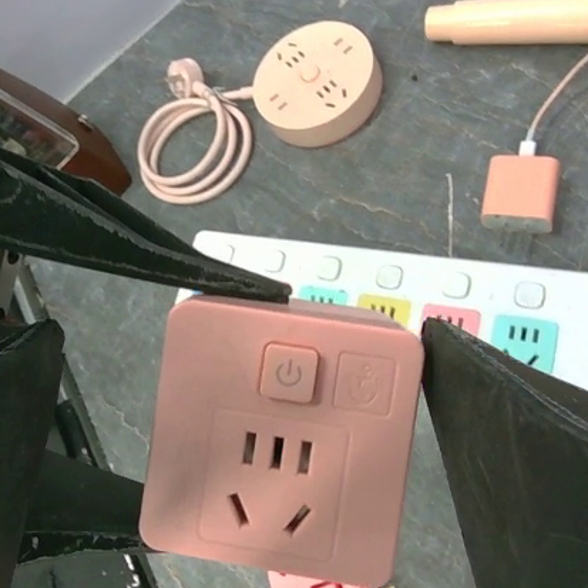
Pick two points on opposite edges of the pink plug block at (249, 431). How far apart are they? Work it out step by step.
Real span: about 5.8 cm
Edge pixels: (156, 419), (409, 453)
Span in the image = sqrt((409 - 156)^2 + (453 - 419)^2) = 255 px
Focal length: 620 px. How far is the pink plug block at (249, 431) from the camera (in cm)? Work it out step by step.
Depth = focal length * real span / span in the image = 620 * 5.8 / 255 = 14.1 cm
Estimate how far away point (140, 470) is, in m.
0.458
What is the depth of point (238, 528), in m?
0.141
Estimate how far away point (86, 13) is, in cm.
65.8
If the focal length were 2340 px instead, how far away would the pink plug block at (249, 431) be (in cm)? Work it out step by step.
Depth = focal length * real span / span in the image = 2340 * 5.8 / 255 = 53.2 cm
